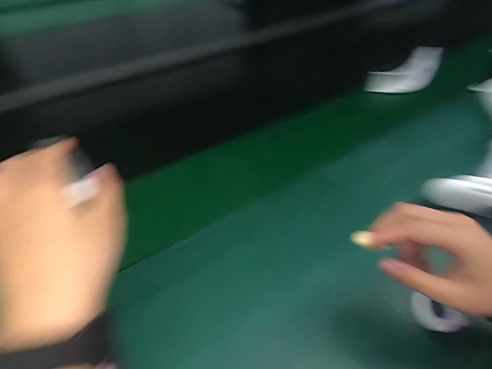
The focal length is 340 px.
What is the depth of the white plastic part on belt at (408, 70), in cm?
72.1
